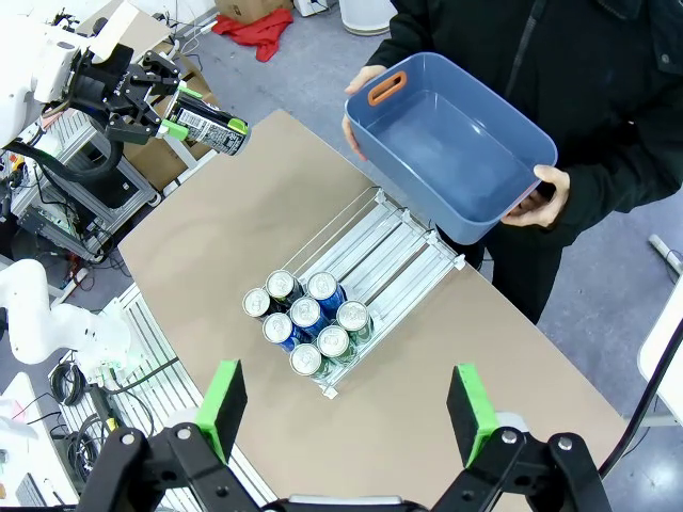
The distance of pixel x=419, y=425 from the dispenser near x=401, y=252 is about 35 centimetres.
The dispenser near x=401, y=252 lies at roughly 79 centimetres from the camera.
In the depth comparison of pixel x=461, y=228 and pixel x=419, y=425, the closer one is pixel x=461, y=228.
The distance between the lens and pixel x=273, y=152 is 95 centimetres.
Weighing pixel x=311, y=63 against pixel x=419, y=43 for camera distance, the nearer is pixel x=419, y=43.
